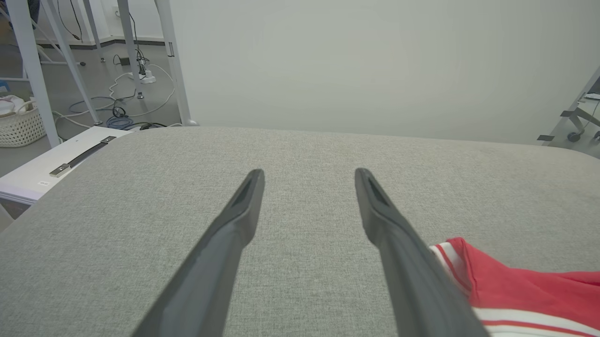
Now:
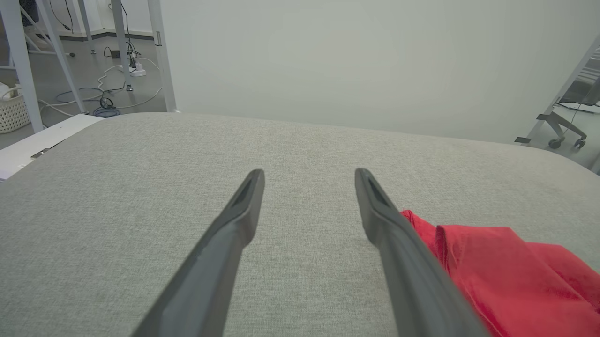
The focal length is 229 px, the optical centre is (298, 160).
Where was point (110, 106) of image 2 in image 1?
[123, 114]
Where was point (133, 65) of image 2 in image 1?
[142, 72]
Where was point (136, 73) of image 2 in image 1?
[146, 80]
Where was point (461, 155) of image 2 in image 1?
[491, 162]
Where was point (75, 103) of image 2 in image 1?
[88, 113]
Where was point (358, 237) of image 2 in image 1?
hidden
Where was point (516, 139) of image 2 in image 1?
[539, 137]
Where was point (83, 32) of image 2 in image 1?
[92, 41]
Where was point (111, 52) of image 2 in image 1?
[120, 60]
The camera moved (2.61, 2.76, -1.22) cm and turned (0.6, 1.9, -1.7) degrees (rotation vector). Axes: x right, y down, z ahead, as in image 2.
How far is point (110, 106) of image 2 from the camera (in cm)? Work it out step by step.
Match in image 1: (123, 114)
Lens distortion: small
Without the rotation = (123, 114) rotated by (-0.6, -1.9, 1.7) degrees = (113, 110)
Disparity in y = 110 - 106 = 4 px, too small to triangulate
Estimated depth ≈ 117.6 cm
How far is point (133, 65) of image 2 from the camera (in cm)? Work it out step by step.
Match in image 1: (142, 72)
Lens distortion: small
Without the rotation = (142, 72) rotated by (-0.6, -1.9, 1.7) degrees = (134, 68)
Disparity in y = 68 - 65 = 3 px, too small to triangulate
Estimated depth ≈ 160.6 cm
